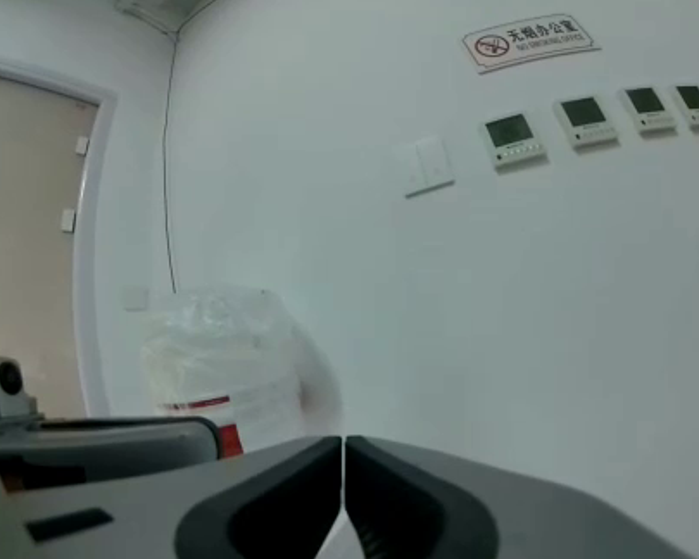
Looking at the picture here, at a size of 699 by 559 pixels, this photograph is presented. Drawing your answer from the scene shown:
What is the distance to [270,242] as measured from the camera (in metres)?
0.582

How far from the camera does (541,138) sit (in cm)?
35.0

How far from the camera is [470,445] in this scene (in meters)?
0.355

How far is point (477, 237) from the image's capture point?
390mm

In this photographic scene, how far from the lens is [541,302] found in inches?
13.33

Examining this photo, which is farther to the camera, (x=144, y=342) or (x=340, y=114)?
(x=340, y=114)

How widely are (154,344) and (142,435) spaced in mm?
326

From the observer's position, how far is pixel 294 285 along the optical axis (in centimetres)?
54.2

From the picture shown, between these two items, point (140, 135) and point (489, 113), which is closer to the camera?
point (489, 113)

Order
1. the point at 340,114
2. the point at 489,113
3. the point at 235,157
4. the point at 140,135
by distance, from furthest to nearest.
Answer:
the point at 140,135 → the point at 235,157 → the point at 340,114 → the point at 489,113

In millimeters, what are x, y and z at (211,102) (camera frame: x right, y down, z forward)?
(-485, -651, 786)

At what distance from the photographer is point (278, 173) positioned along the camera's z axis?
59.0 cm

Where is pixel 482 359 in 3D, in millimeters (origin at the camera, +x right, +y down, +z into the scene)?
(208, 121, 368)

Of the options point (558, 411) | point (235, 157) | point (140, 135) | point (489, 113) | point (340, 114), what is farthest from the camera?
point (140, 135)

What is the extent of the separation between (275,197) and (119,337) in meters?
0.753

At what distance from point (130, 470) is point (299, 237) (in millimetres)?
512

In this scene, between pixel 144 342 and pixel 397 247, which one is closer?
pixel 144 342

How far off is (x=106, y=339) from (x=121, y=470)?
3.249ft

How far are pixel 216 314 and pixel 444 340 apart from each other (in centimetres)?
34.7

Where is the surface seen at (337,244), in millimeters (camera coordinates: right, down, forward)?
(-23, -69, 502)

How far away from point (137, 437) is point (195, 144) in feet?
3.350

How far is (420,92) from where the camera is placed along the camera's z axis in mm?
449

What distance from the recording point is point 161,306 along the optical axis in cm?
32.7
